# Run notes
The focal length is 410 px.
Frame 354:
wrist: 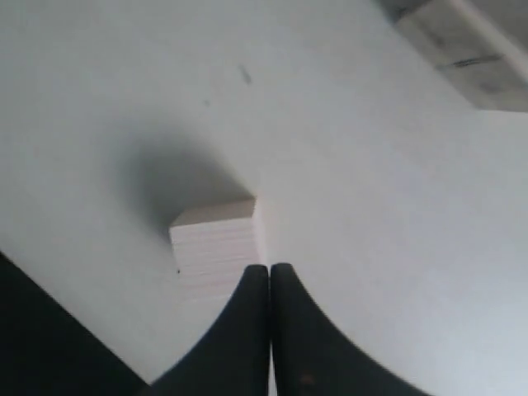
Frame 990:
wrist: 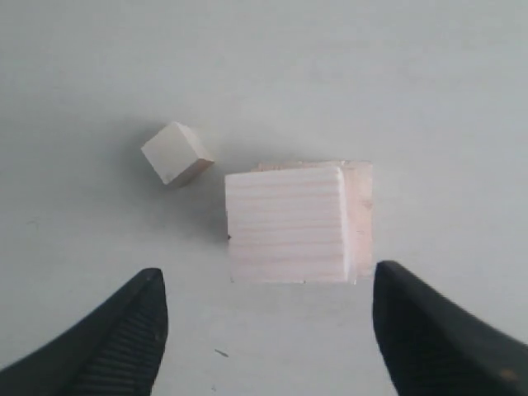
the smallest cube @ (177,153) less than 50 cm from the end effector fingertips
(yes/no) Yes
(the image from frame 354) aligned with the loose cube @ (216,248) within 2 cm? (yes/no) No
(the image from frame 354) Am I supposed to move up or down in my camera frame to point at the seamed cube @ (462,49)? Up
